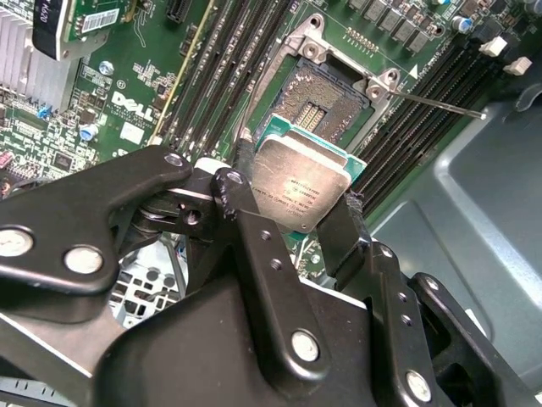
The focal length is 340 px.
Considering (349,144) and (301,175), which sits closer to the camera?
(301,175)

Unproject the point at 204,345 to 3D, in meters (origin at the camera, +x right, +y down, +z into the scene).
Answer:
(-0.012, 0.026, 0.061)

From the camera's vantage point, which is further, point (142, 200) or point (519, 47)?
point (519, 47)

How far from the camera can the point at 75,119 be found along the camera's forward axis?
0.216 meters

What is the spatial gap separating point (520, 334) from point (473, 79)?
0.470ft

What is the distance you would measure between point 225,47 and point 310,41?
0.048m

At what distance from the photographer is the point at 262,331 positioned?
6.6 centimetres

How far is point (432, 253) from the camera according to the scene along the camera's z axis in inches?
7.91

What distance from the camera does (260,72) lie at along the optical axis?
0.198 metres

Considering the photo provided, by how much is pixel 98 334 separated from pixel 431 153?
22.7cm

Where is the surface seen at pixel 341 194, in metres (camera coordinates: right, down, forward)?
(0.031, -0.003, 0.147)

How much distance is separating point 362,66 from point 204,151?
0.367 ft

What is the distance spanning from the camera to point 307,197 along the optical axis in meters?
0.148

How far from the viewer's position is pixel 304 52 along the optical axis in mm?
188

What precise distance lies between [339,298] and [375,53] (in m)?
0.156

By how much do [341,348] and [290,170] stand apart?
3.20 inches

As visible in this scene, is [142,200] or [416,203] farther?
[416,203]

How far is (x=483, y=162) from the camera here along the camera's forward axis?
0.201 m

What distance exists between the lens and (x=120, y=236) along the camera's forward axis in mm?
93

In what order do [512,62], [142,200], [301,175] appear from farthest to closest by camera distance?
1. [512,62]
2. [301,175]
3. [142,200]

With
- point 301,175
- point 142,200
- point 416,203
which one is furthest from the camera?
point 416,203

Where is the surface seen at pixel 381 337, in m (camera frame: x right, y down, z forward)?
(0.027, 0.033, 0.081)

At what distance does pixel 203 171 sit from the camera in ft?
0.399
